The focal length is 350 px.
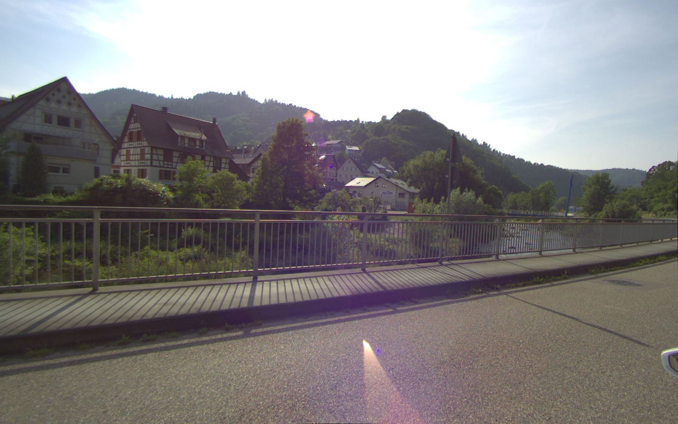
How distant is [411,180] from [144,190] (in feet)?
190

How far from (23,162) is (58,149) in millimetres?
4405

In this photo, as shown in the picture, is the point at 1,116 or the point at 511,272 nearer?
the point at 511,272

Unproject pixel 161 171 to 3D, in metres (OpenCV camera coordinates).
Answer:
(-25.51, -5.80, 49.28)

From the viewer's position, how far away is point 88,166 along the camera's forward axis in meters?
37.9

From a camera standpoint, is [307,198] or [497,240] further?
[307,198]

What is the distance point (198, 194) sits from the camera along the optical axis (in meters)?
42.0

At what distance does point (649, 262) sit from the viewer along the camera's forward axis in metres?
11.6

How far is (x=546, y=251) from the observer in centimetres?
1176

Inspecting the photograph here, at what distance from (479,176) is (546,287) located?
241 feet

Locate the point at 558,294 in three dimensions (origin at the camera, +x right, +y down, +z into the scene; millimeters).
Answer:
(4224, 1494, 6760)

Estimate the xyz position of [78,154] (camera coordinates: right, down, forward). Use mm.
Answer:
(-27939, -6073, 36920)

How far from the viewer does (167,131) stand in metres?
51.5

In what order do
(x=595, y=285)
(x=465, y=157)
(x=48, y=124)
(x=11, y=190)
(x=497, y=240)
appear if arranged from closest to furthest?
(x=595, y=285)
(x=497, y=240)
(x=11, y=190)
(x=48, y=124)
(x=465, y=157)

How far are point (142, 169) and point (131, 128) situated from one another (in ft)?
21.1

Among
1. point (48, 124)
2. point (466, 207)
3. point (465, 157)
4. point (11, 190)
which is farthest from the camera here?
point (465, 157)

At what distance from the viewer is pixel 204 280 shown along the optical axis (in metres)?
23.8

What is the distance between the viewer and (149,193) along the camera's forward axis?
106ft

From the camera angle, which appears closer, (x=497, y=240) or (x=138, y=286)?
(x=497, y=240)

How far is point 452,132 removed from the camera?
29.5 feet

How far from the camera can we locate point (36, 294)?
67.7 ft

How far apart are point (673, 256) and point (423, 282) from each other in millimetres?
12971

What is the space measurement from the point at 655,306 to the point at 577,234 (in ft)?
25.9
